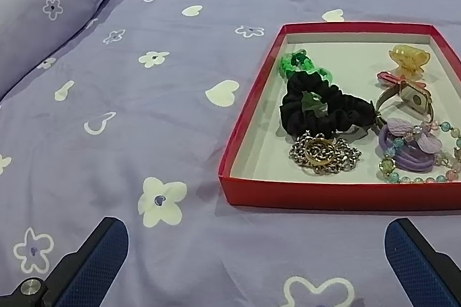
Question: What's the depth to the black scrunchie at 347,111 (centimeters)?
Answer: 25.6 centimeters

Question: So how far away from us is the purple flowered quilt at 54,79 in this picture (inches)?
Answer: 15.9 inches

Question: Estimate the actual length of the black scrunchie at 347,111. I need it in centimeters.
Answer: 7.7 centimeters

